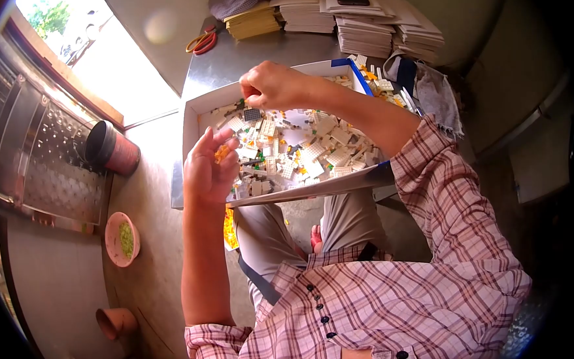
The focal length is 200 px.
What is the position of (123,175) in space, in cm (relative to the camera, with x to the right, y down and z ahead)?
(-125.5, 0.3, 117.9)

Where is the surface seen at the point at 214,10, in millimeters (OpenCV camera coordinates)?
(-224, -520, 431)

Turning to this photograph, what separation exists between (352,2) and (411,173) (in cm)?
40.4

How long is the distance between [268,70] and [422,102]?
0.367 metres

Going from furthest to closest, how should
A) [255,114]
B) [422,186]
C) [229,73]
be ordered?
[229,73]
[255,114]
[422,186]

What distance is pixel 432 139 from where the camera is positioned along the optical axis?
221 mm

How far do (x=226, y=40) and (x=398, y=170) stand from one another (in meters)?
0.592

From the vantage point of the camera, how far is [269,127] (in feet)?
1.196

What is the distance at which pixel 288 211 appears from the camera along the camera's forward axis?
102.1 cm

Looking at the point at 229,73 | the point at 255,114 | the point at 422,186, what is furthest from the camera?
the point at 229,73

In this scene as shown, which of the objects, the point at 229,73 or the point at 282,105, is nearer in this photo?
the point at 282,105

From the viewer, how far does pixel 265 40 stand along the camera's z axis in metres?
0.477

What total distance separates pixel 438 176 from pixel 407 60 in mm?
332

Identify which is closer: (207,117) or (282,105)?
(282,105)

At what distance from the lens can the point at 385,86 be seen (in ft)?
1.233

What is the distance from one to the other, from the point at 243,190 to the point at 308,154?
0.129 m

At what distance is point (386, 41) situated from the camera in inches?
14.40

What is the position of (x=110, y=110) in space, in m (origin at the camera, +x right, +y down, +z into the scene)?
(-1.708, -0.623, 1.301)

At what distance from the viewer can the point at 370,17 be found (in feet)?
1.092

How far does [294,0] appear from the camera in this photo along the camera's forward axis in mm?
383

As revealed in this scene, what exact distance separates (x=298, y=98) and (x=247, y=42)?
0.395 m

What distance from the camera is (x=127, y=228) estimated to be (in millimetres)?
1030
